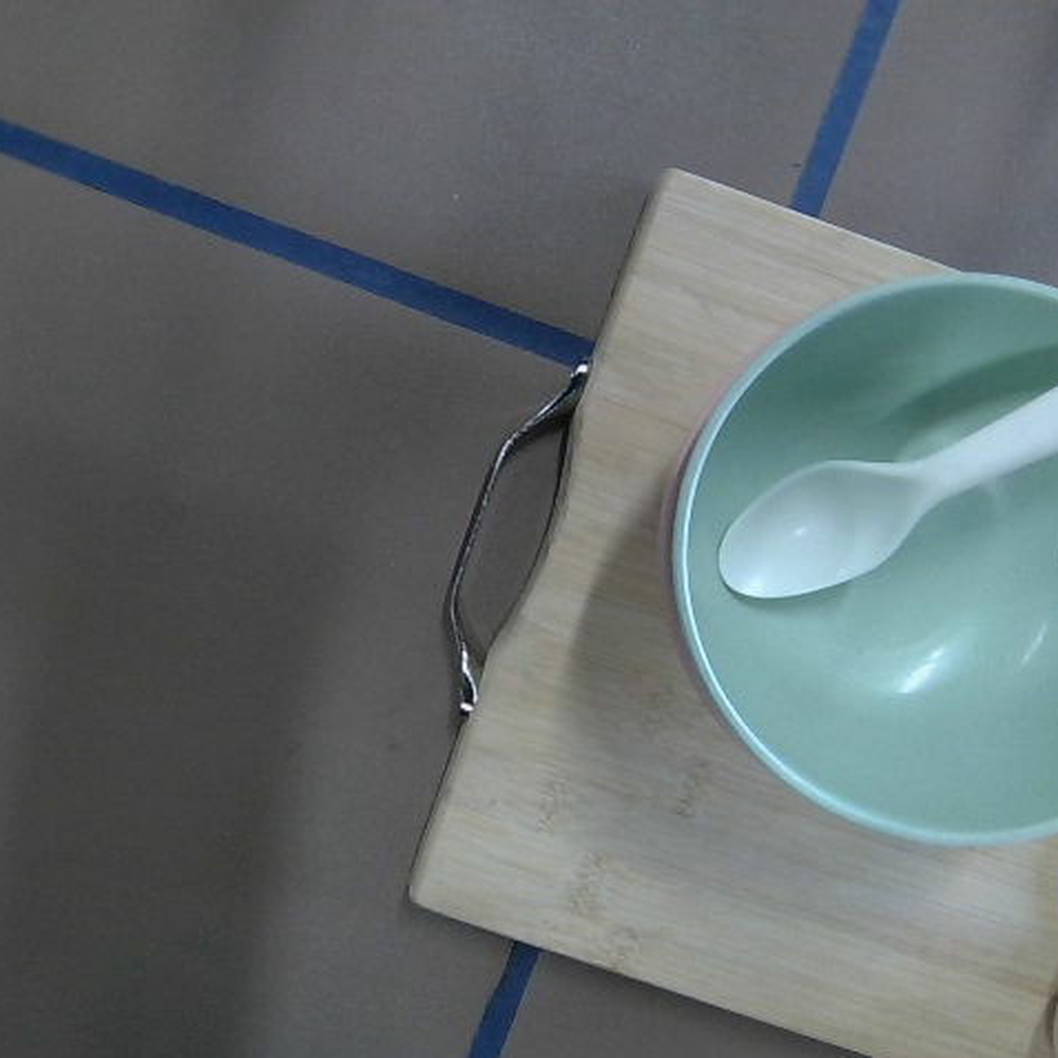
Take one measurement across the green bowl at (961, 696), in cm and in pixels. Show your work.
True size ≈ 13.2 cm
Edges: (911, 282), (911, 837)
Size in pixels = 837 - 282 = 555 px
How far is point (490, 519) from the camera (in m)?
0.321
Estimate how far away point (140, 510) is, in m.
0.318
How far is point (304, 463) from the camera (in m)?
0.319
